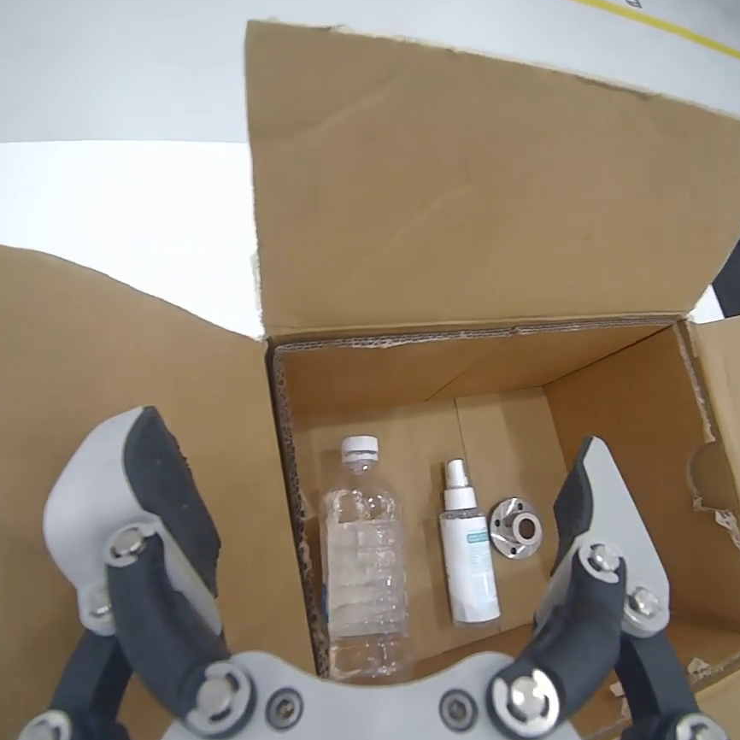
Q1. What gripper opening do I need for the small spray bottle located at (463, 525)? Roughly is fine.
A1. 39 mm, roughly.

Q2. What's nearer the camera in this picture, the small spray bottle located at (463, 525) or the cardboard box located at (531, 296)?
A2. Should be the cardboard box.

Q3. how far away is the cardboard box located at (531, 296) from the small spray bottle located at (463, 525)
Roughly is fine.
A3. Roughly 189 mm in a straight line.

Q4. What is the longest measurement of the small spray bottle located at (463, 525)? Roughly is fine.
A4. Around 134 mm, longest side.

